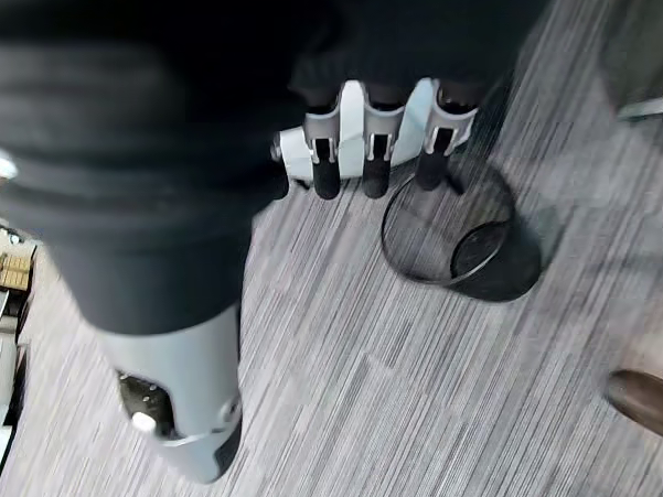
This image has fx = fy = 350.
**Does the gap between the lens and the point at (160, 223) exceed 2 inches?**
yep

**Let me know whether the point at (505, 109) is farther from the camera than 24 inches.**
yep

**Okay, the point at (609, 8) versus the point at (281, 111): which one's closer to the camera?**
It looks like the point at (281, 111) is nearer.

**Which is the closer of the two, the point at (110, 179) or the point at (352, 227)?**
The point at (110, 179) is closer to the camera.

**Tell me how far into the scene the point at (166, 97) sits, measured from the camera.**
It's about 2.4 inches away.

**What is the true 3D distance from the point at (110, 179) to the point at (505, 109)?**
Approximately 34.3 inches.

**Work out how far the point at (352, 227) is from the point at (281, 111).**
Around 35.0 inches.

